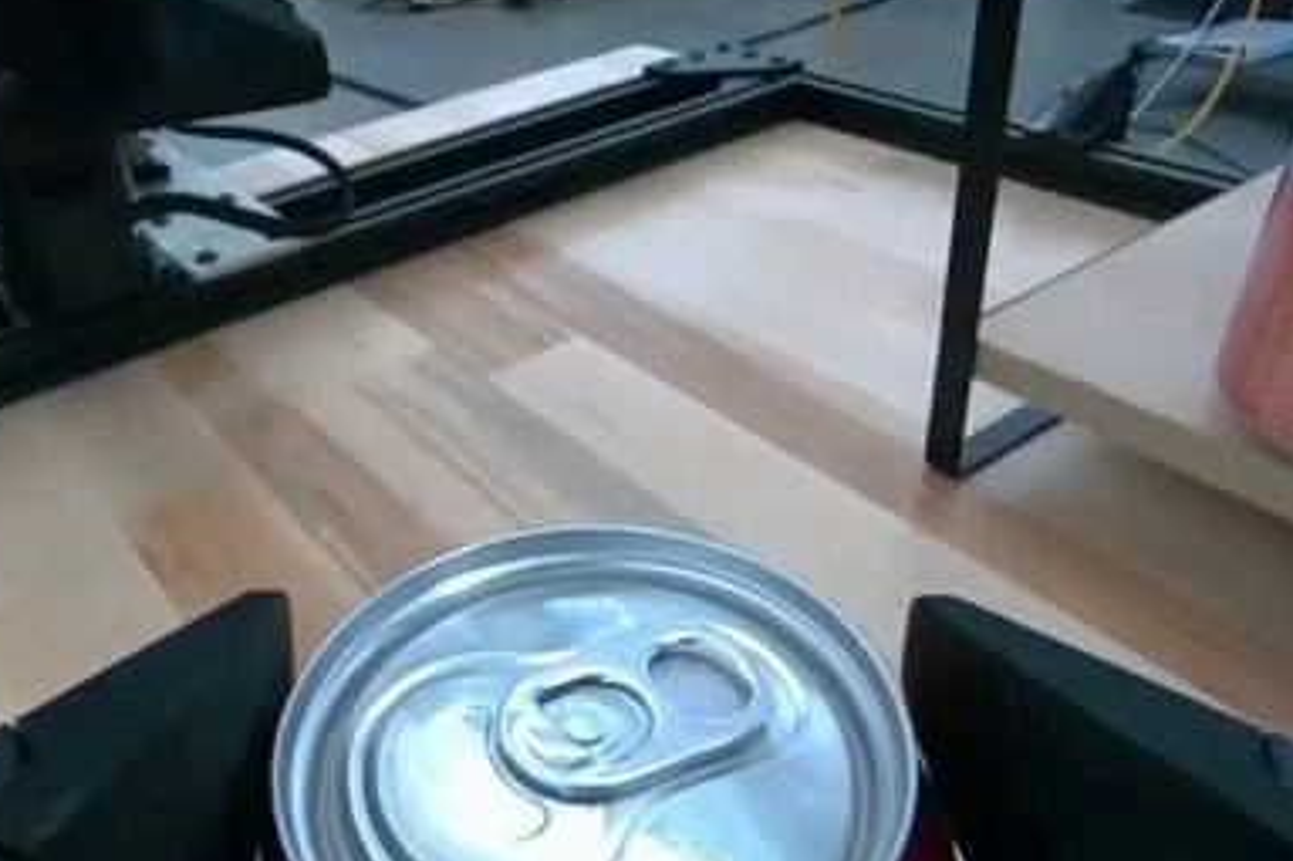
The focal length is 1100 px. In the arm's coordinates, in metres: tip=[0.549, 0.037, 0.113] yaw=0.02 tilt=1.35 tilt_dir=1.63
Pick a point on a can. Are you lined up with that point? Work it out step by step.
Can: at (612, 855)
Where the gripper would land if lowered straight down: (607, 642)
Offset right in the image ≈ -0.002 m
Offset up in the image ≈ -0.029 m
Image right, in the arm's axes = (cos(yaw), sin(yaw)) = (cos(0.02), sin(0.02)) = (1.000, 0.020)
Image up, in the arm's axes = (-sin(yaw), cos(yaw)) = (-0.020, 1.000)
Move = offset right × image right + offset up × image up = -0.002 × (1.000, 0.020) + (-0.029) × (-0.020, 1.000) = (-0.001, -0.029) m
Target = tip + move = (0.549, 0.037) + (-0.001, -0.029) = (0.548, 0.008) m
Length of the move = √((-0.001)² + (-0.029)²) = 0.029 m
Lined up (within 0.02 m)? 0.029 ≥ 0.02, so no
